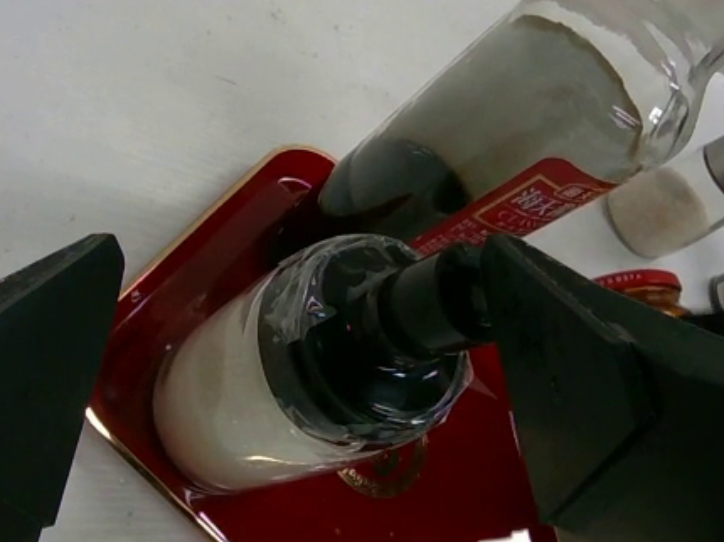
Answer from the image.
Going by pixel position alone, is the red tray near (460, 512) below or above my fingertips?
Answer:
In the photo, the red tray near (460, 512) is below the fingertips.
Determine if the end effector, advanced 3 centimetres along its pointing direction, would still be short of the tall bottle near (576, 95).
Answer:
yes
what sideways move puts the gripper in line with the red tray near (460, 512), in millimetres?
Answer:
Probably 68 millimetres to the right.
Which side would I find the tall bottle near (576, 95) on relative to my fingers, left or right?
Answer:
I'd say right.
